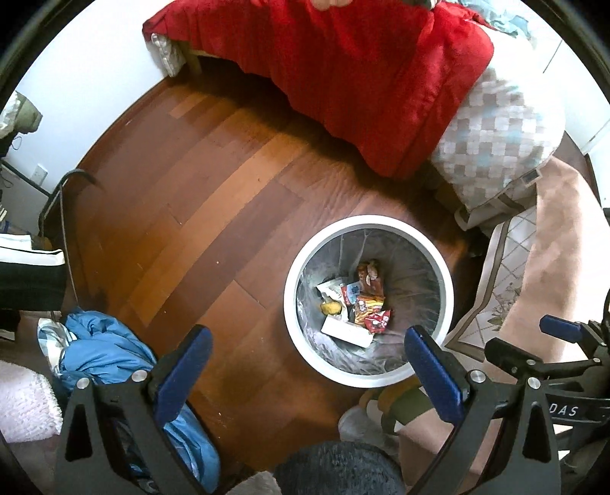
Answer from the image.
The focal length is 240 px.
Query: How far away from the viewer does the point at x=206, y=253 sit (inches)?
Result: It's 23.8 in away.
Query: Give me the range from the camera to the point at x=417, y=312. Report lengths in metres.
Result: The depth is 0.366 m.
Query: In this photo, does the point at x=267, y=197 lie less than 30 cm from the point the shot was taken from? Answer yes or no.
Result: no
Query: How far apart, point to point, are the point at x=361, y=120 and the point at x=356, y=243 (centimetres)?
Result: They're about 33.5 cm apart.
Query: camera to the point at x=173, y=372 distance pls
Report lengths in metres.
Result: Roughly 0.070 m from the viewpoint.
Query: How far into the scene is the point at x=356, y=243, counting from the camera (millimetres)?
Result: That's 386 mm.
